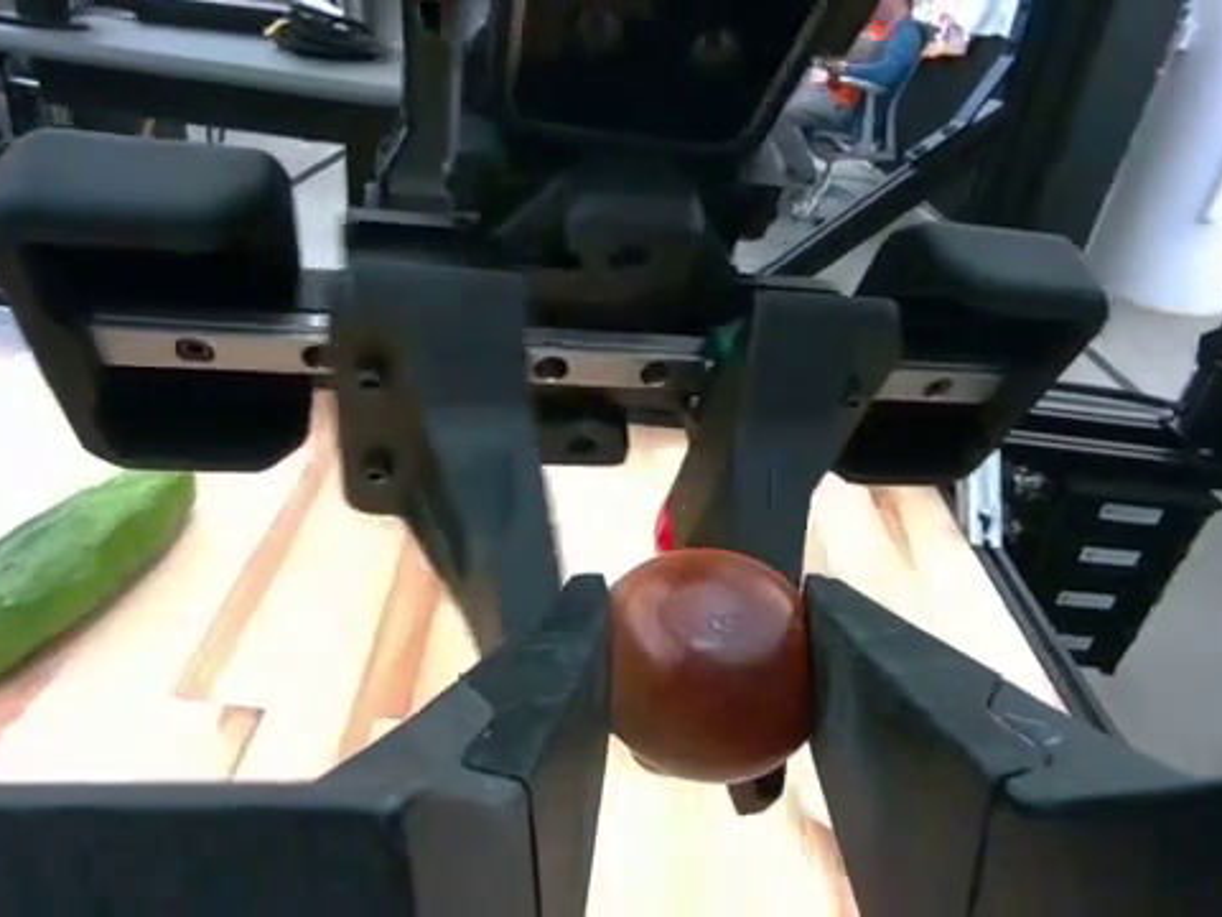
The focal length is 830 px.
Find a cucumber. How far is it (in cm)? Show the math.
Pixel: (67, 561)
Opposite edges: (1, 540), (64, 633)
Span in the image = √((64 − 1)² + (633 − 540)²) = 112 px
Actual span ≈ 4.7 cm
Distance from the camera = focal length × actual span ÷ span in the image = 830 × 4.7 ÷ 112 = 34.8 cm
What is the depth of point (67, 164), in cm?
11.7
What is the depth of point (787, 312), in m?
0.136
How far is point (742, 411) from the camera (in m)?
0.136
